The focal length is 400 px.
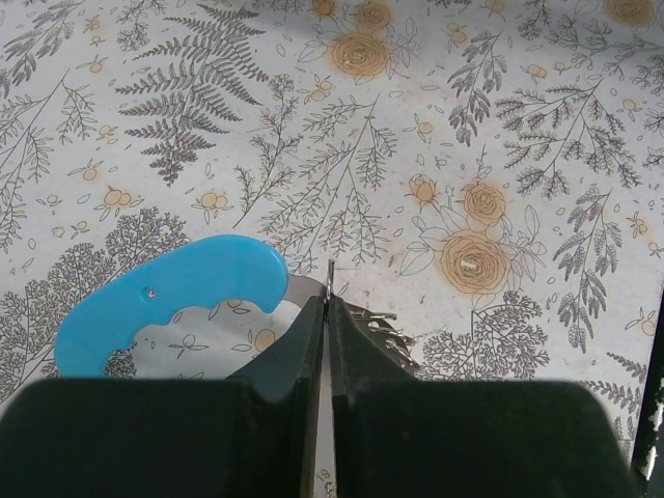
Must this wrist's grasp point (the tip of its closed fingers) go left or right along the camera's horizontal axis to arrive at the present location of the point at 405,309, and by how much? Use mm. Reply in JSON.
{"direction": "right", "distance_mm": 43}

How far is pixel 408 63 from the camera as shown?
0.29 meters

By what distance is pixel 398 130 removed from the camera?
268 millimetres

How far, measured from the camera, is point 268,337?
0.22 m

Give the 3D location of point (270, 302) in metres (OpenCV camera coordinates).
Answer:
(-0.024, 0.018, 0.152)

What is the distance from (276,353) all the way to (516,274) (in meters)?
0.19

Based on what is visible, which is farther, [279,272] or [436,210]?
[436,210]

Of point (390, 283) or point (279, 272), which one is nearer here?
point (279, 272)

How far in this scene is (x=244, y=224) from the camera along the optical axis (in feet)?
0.79

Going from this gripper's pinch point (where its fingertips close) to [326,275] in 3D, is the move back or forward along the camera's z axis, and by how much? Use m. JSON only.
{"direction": "forward", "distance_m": 0.083}

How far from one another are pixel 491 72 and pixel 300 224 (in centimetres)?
18.0

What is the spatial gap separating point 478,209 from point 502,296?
5.6 centimetres

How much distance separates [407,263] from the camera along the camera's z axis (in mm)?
236

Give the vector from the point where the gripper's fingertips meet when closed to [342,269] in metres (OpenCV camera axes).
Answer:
(0.009, -0.010, 0.084)

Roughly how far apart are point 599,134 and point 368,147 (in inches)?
6.22

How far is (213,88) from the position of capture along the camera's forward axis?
0.909 feet

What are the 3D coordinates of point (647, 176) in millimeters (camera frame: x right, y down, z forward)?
(204, -50, 259)

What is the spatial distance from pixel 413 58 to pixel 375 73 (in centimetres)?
3.2

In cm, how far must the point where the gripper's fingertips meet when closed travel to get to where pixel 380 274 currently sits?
8.9

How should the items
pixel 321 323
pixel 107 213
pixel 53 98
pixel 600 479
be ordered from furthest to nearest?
pixel 53 98
pixel 107 213
pixel 321 323
pixel 600 479

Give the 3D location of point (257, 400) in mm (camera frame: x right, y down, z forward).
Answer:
(-8, 15, 40)

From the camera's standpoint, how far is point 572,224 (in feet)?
0.81

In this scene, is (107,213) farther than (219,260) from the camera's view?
Yes

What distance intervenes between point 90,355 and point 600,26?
0.40 m

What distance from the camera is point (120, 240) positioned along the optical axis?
0.24m

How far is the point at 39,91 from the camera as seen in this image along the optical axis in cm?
27.3

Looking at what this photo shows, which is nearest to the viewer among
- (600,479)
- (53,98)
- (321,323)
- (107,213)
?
(600,479)
